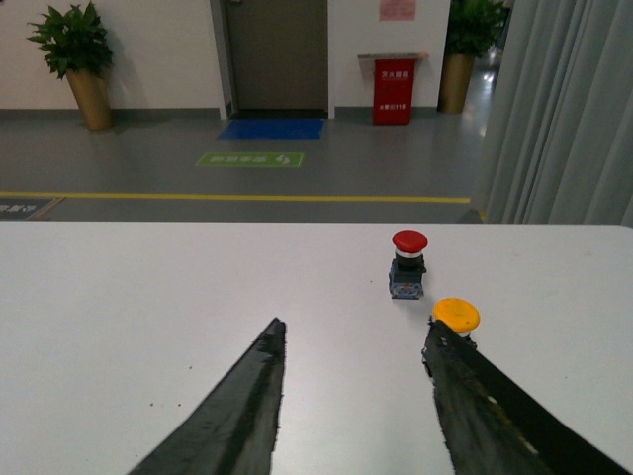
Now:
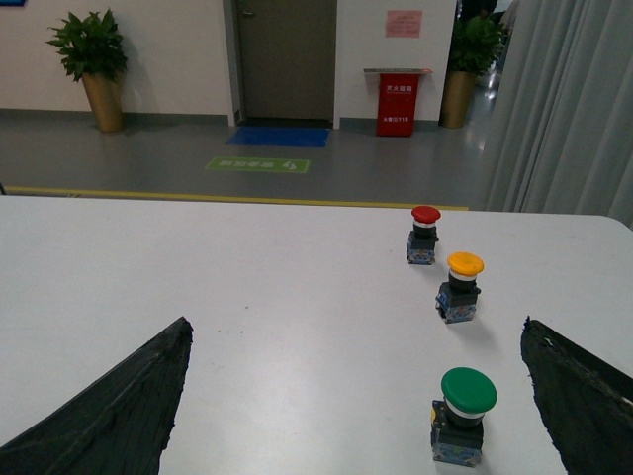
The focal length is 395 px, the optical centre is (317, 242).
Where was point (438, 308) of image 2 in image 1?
[424, 363]
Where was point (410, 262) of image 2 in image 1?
[394, 297]
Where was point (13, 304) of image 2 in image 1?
out of view
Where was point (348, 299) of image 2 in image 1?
[315, 352]
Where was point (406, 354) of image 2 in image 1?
[383, 434]
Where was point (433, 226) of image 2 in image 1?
[420, 254]
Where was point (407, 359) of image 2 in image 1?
[384, 442]
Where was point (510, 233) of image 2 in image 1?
[513, 251]
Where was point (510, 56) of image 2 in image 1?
[511, 38]
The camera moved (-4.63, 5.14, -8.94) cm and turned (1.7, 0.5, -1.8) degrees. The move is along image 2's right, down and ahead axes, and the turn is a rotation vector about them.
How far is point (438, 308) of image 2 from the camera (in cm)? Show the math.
Same point in image 1: (424, 363)
Lens distortion: small
Corrected for the turn = (424, 363) rotated by (-1.7, -0.5, 1.8) degrees = (417, 379)
Parallax in y = 379 − 308 = 71 px
Pixels from centre = 379 − 242 = 137 px
Depth = (focal length × move down − pixels from centre × move ahead) / parallax = (395 × 5.14 − 137 × (-8.94)) / 71 = (2030.3 − (-1224.78)) / 71 = 3255.08 / 71 = 45.8 cm
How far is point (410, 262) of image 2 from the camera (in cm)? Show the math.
Same point in image 1: (394, 297)
Lens distortion: small
Corrected for the turn = (394, 297) rotated by (-1.7, -0.5, 1.8) degrees = (389, 311)
Parallax in y = 311 − 262 = 49 px
Pixels from centre = 311 − 242 = 69 px
Depth = (focal length × move down − pixels from centre × move ahead) / parallax = (395 × 5.14 − 69 × (-8.94)) / 49 = (2030.3 − (-616.86)) / 49 = 2647.16 / 49 = 54.0 cm
